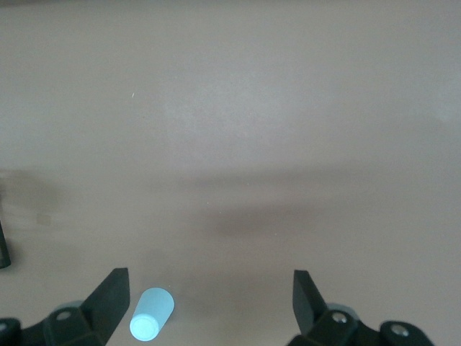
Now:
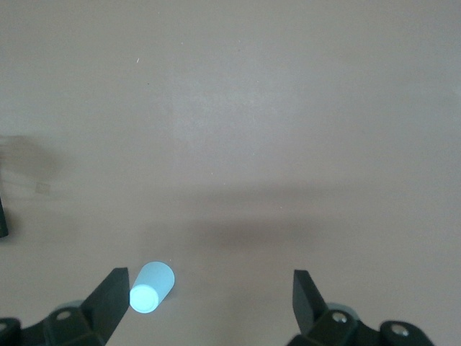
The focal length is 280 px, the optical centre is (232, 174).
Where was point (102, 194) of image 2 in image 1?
[102, 224]
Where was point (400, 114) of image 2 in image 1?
[389, 143]
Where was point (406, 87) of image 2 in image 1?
[395, 117]
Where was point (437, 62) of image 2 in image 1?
[424, 92]
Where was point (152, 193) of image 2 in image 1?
[150, 222]
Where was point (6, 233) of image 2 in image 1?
[9, 263]
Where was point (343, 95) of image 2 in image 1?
[333, 125]
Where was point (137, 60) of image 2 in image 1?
[133, 95]
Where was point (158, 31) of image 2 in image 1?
[152, 66]
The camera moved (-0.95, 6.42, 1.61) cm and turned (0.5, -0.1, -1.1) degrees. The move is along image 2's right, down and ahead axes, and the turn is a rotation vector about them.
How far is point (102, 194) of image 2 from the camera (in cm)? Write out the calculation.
In image 1: (102, 224)
Lens distortion: small
Corrected for the turn = (102, 224) rotated by (-0.5, 0.1, 1.1) degrees = (101, 224)
Disparity in y = 224 - 194 = 30 px
Pixels from centre = 224 - 174 = 50 px
Depth = (focal length · move down - pixels from centre · move ahead) / disparity = (280 · 6.42 - 50 · 1.61) / 30 = (1797.6 - 80.5) / 30 = 1717.1 / 30 = 57.2 cm
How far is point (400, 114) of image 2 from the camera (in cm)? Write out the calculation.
In image 1: (389, 143)
Lens distortion: small
Corrected for the turn = (389, 143) rotated by (-0.5, 0.1, 1.1) degrees = (390, 148)
Disparity in y = 148 - 114 = 34 px
Pixels from centre = 148 - 174 = -26 px
Depth = (focal length · move down - pixels from centre · move ahead) / disparity = (280 · 6.42 - (-26) · 1.61) / 34 = (1797.6 - (-41.86)) / 34 = 1839.46 / 34 = 54.1 cm
